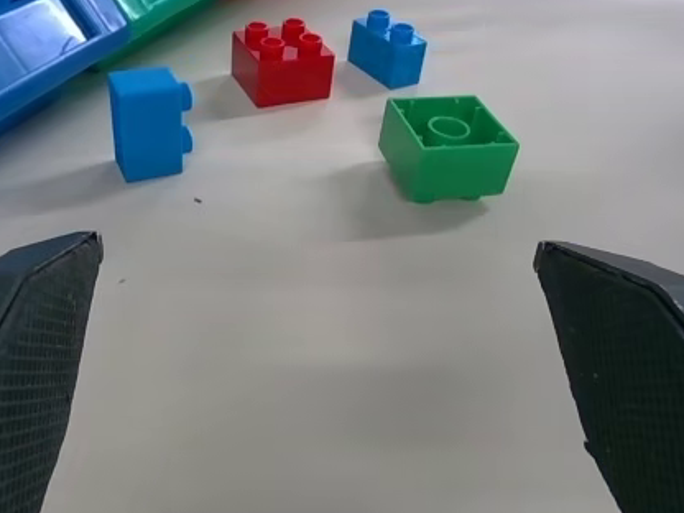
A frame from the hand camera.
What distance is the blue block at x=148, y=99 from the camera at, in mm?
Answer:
197 mm
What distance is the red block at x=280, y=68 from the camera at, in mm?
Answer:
248 mm
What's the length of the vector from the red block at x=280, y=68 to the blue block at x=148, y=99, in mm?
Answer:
69 mm
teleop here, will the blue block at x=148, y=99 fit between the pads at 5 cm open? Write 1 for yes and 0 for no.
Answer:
1
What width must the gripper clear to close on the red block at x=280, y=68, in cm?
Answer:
2.8 cm
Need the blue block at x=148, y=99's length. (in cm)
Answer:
3.4 cm
